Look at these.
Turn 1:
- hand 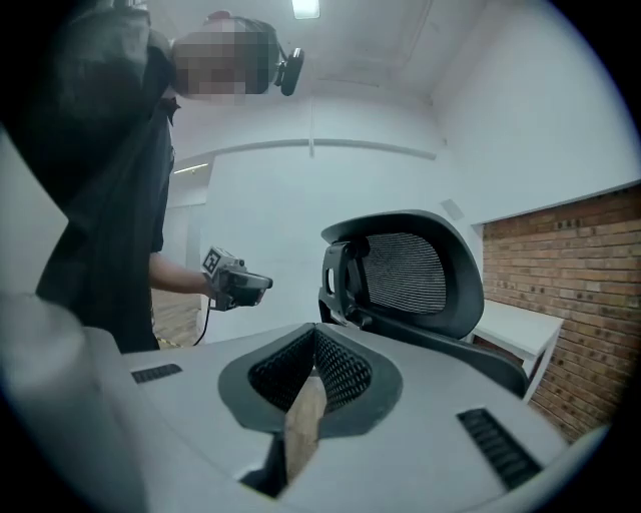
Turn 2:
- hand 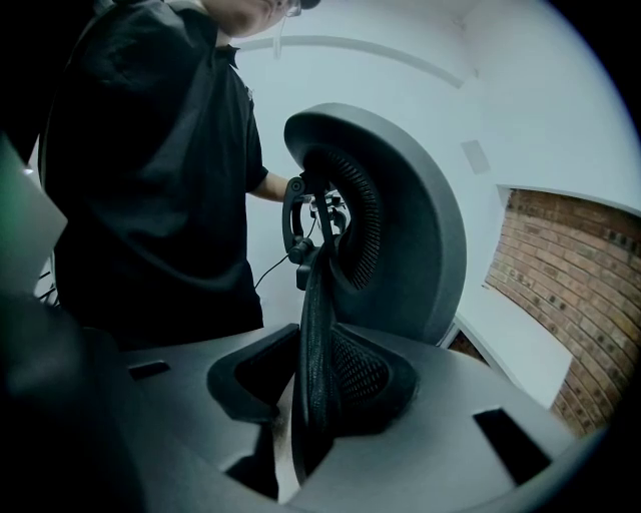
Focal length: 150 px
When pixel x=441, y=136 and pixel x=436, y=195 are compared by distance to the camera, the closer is pixel x=436, y=195.
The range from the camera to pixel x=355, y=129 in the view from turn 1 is 3.9 ft.
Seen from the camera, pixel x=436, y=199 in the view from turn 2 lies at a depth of 0.3 ft.
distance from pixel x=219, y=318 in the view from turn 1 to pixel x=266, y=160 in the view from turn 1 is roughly 5.1 ft
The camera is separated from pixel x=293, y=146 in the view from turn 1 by 4.0 ft.
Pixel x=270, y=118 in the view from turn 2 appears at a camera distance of 2.2 ft.
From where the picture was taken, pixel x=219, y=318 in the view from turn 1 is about 4.0 ft away.
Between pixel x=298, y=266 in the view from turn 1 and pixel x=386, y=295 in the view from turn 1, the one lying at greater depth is pixel x=298, y=266 in the view from turn 1.
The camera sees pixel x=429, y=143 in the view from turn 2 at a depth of 2.2 ft.
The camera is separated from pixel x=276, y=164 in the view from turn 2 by 2.5 ft.
